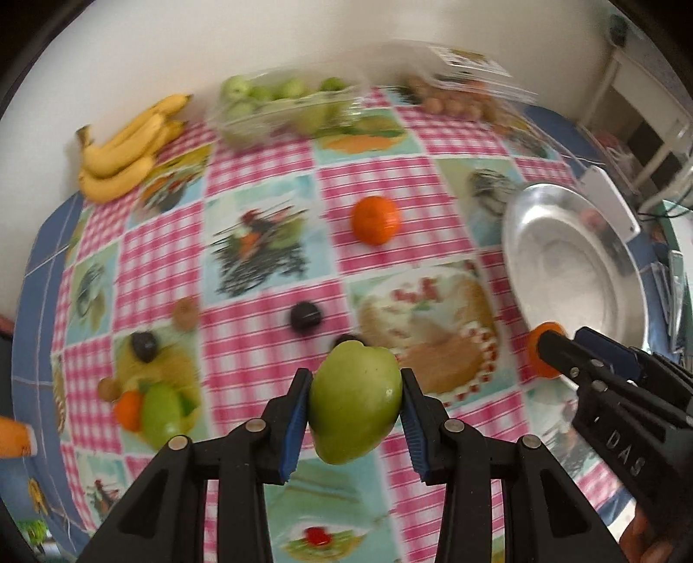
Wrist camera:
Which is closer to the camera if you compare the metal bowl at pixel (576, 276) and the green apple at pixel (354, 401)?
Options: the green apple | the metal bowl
the green apple
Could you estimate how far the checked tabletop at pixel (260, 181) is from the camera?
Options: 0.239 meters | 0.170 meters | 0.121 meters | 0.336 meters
0.239 meters
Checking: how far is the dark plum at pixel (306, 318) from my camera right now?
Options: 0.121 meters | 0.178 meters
0.178 meters
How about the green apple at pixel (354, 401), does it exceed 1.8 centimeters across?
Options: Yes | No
Yes
